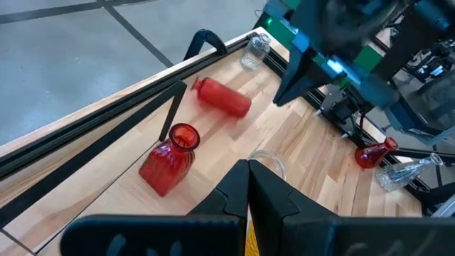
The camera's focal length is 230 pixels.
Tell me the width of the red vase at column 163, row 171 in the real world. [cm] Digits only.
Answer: 5.2
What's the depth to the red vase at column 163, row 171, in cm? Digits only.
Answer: 29.7
